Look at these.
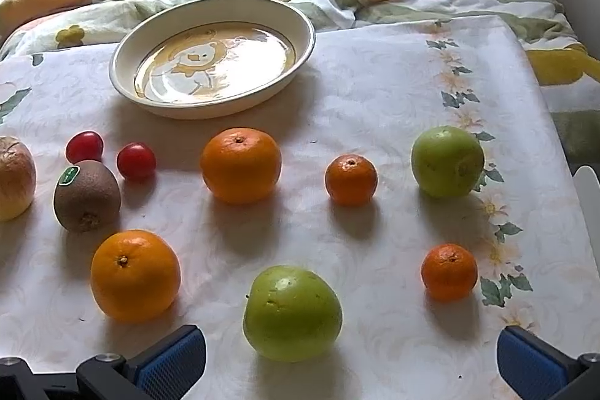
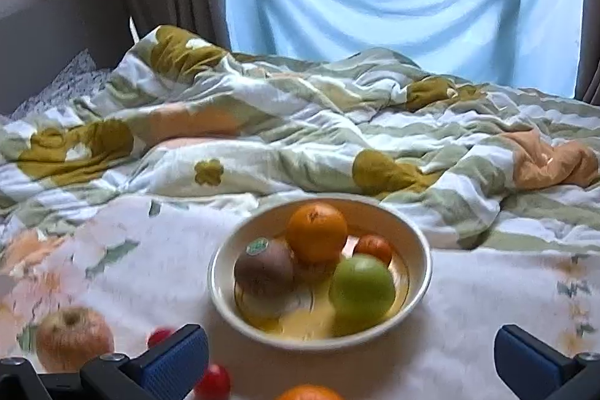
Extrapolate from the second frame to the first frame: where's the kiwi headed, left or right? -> left
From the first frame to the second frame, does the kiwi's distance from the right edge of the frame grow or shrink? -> shrink
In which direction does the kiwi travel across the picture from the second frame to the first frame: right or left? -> left
